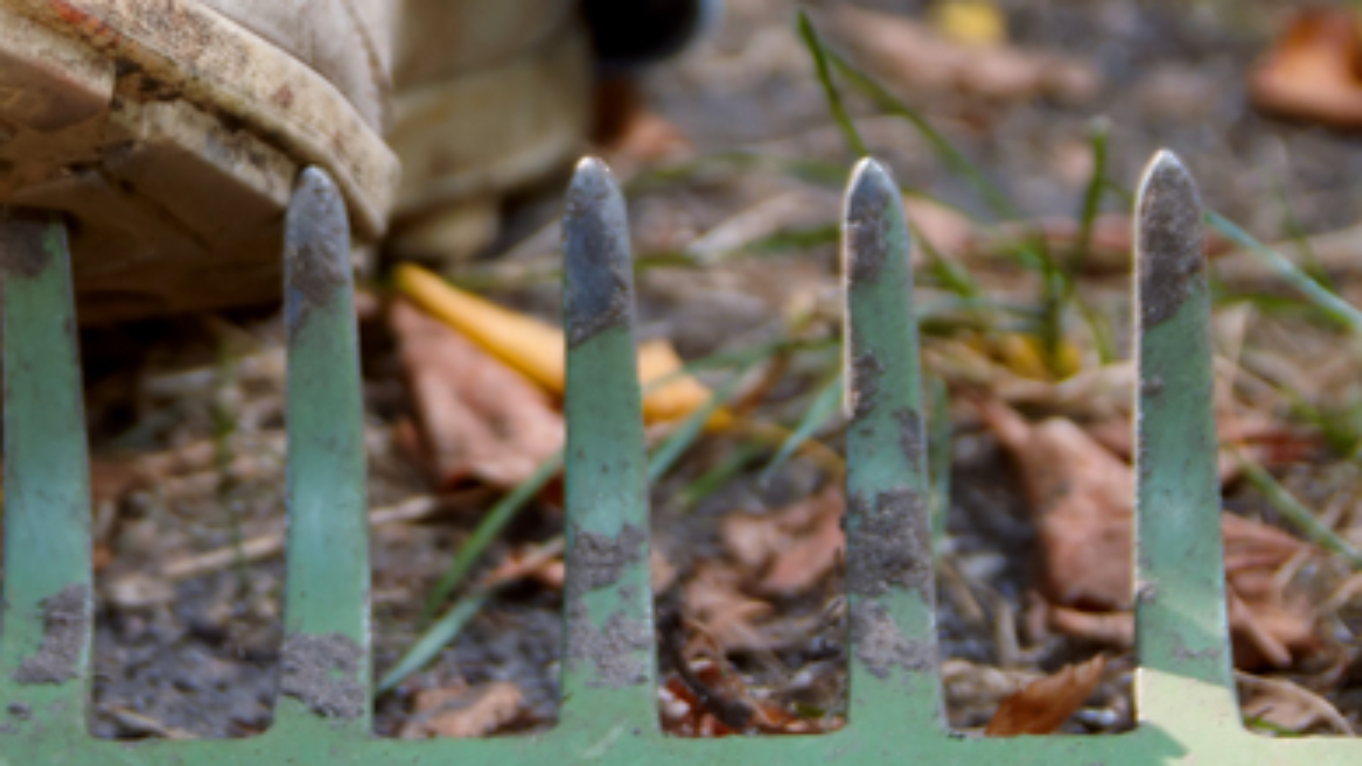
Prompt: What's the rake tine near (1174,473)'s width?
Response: 8 millimetres

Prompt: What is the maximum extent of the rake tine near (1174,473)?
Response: 61 millimetres

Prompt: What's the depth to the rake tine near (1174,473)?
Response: 400 millimetres

